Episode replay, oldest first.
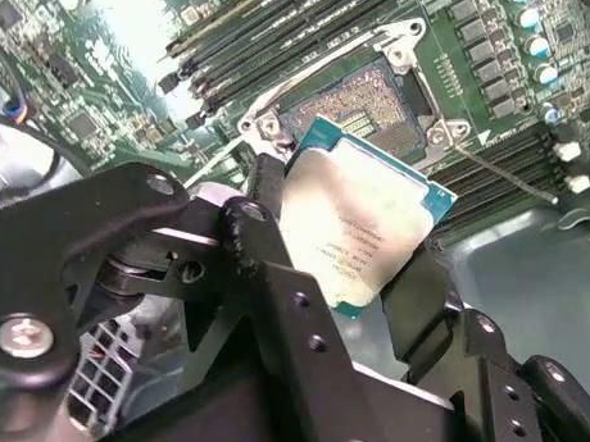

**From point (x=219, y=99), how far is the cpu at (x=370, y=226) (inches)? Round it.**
Around 6 inches.

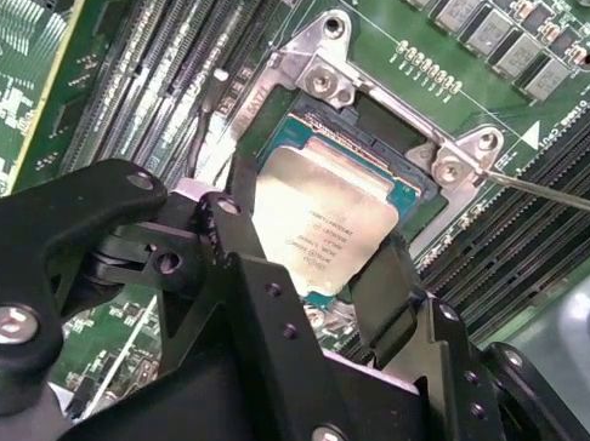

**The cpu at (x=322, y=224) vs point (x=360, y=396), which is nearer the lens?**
Point (x=360, y=396).

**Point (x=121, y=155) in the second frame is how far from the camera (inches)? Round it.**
Around 6 inches.

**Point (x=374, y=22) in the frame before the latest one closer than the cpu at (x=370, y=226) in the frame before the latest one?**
No.

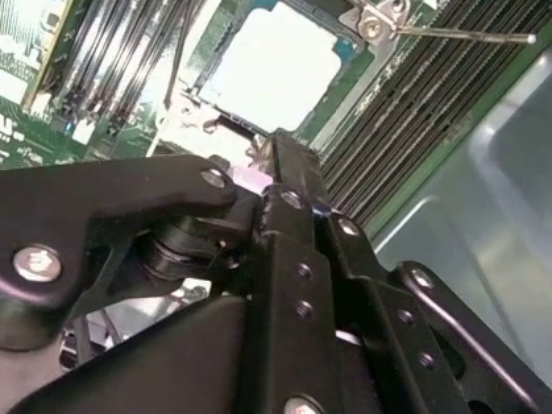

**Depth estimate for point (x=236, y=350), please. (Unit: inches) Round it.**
Around 3 inches.

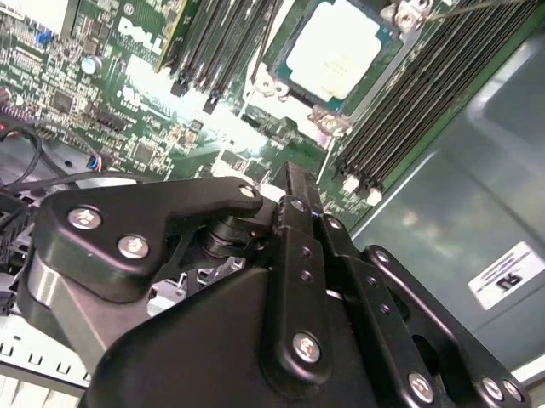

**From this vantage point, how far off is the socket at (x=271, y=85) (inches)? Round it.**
Around 8 inches.

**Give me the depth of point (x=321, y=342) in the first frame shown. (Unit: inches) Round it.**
Around 3 inches.

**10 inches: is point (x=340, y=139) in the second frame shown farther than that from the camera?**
No.

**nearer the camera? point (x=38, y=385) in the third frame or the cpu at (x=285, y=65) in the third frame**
Point (x=38, y=385) in the third frame.

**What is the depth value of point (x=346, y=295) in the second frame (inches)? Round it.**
Around 7 inches.

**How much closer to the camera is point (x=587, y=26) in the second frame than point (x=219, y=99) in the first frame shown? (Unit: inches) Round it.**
5 inches.

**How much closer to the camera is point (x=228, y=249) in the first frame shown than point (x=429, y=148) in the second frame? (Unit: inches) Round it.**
2 inches.

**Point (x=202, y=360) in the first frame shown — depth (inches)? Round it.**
Around 4 inches.

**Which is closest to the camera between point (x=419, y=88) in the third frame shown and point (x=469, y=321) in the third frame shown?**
Point (x=469, y=321) in the third frame shown.

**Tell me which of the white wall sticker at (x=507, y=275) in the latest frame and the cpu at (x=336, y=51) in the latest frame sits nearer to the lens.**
The white wall sticker.

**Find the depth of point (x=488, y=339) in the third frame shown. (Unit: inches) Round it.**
Around 4 inches.

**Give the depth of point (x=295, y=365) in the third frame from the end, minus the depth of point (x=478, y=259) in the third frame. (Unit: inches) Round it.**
-5 inches.

